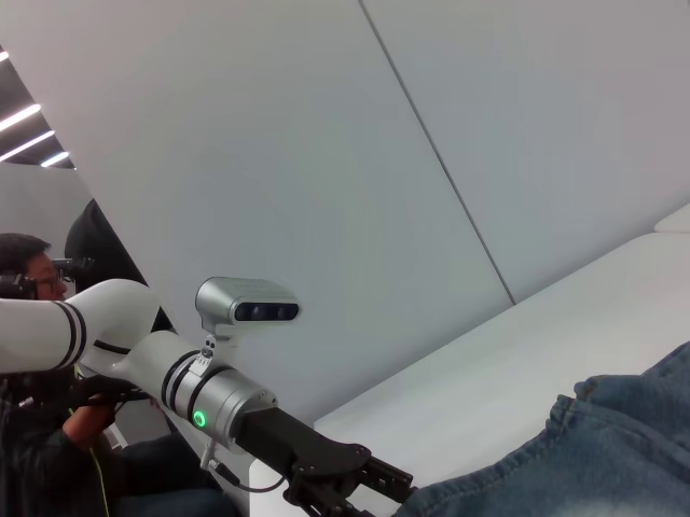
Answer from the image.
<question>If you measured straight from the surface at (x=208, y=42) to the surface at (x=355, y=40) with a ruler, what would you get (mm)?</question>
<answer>172 millimetres</answer>
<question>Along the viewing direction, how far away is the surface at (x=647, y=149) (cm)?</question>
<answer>85.7 centimetres</answer>
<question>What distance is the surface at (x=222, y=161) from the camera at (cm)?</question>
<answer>78.0 centimetres</answer>
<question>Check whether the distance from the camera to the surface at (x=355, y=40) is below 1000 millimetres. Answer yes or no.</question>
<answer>Yes</answer>
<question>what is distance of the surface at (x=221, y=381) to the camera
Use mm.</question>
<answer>522 millimetres</answer>
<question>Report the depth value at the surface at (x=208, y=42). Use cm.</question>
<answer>76.5 centimetres</answer>
